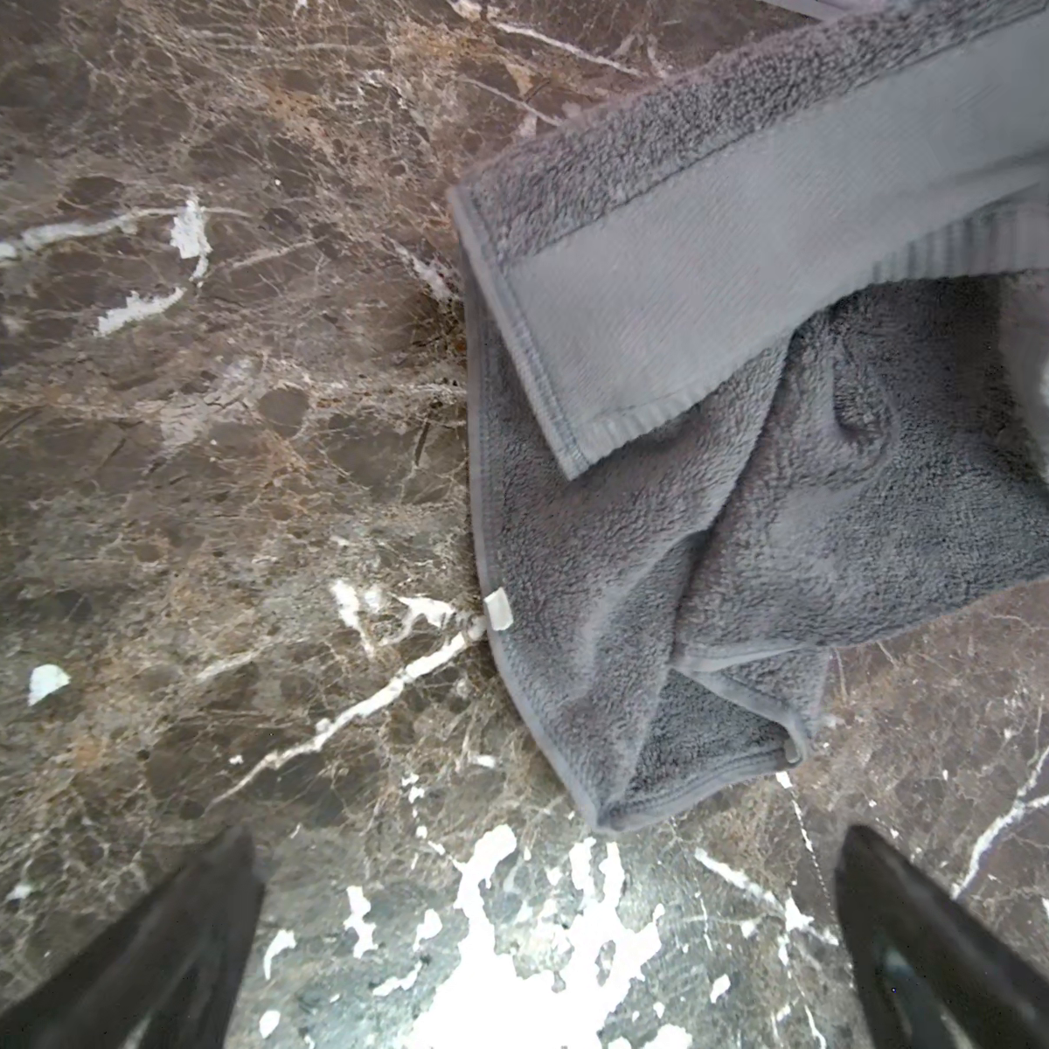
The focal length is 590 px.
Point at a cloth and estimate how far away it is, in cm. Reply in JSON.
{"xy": [811, 358], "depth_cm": 20.3}
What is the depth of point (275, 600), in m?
0.197
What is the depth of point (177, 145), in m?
0.206
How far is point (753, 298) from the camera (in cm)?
17.3
